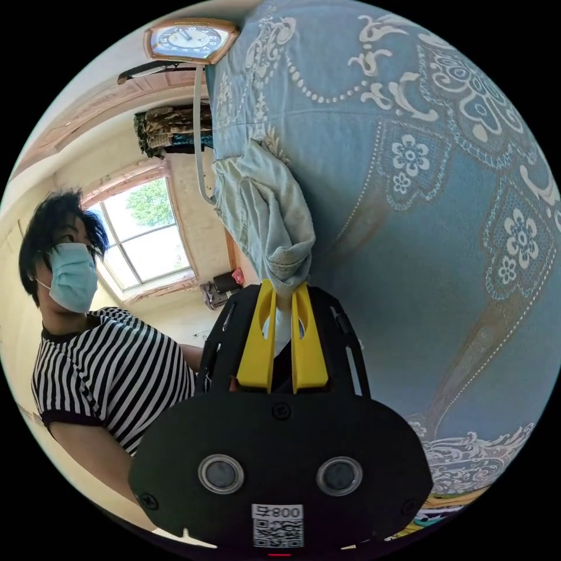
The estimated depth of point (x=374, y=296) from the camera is 0.13 meters.
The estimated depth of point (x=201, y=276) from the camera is 2.76 meters.
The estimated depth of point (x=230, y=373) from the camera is 0.06 meters.
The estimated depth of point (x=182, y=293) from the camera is 2.73 meters.
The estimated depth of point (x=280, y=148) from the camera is 0.16 meters.
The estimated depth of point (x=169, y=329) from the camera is 2.46 meters.
